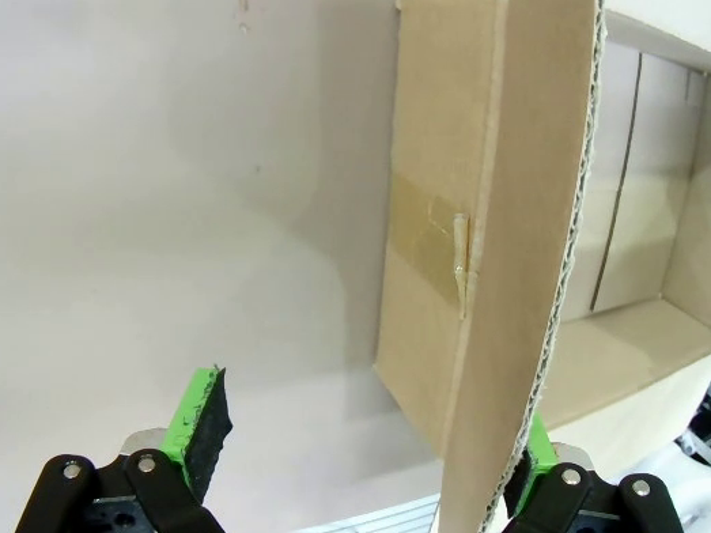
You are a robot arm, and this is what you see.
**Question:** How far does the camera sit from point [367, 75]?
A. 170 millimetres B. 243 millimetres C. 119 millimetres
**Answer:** B

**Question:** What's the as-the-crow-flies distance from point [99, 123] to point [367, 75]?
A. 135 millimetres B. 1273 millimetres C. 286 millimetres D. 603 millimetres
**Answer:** A

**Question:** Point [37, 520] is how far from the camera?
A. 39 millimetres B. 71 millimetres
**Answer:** B

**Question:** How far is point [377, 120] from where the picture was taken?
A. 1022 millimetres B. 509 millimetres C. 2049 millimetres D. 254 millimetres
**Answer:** D

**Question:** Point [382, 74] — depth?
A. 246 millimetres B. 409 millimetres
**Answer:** A

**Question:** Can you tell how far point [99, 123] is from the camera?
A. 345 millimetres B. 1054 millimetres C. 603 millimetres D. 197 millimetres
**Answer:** D

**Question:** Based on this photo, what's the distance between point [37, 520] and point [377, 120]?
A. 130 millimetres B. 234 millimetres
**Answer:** B

